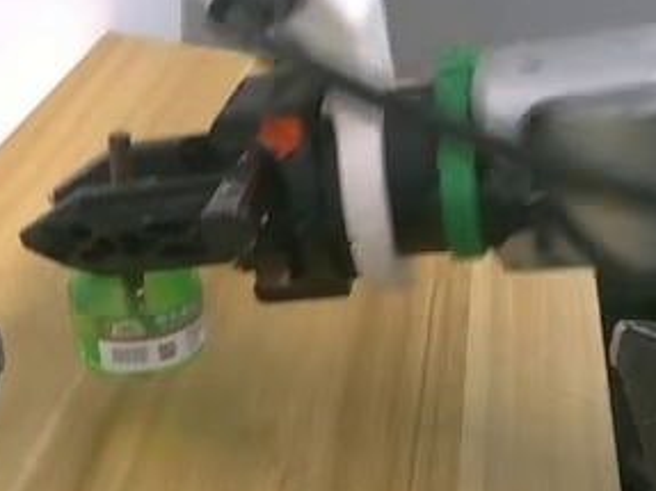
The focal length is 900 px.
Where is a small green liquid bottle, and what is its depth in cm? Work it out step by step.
Location: (133, 318)
Endpoints: (74, 324), (204, 321)
Size in pixels = √((204 - 74)² + (324 - 321)²) = 130 px
Physical size ≈ 4.0 cm
Depth = focal length × physical size / size in pixels = 900 × 4.0 / 130 = 27.7 cm
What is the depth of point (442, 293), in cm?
38.2
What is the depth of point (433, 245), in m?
0.237
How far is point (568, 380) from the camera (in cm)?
34.6
